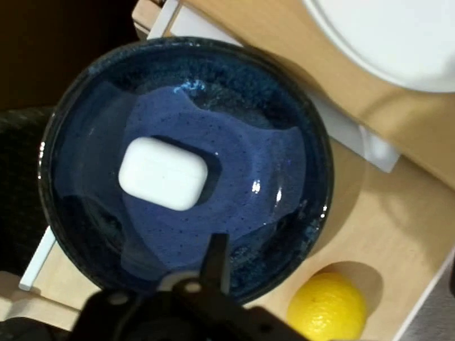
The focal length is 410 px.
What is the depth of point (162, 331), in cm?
11.1
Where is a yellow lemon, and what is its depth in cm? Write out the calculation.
Pixel: (328, 309)
Endpoints: (300, 287), (361, 333)
Size in pixels = √((361 − 300)² + (333 − 287)²) = 76 px
Actual size ≈ 6.5 cm
Distance = focal length × actual size / size in pixels = 410 × 6.5 / 76 = 35.1 cm
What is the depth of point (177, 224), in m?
0.338
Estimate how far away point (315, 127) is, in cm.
29.4
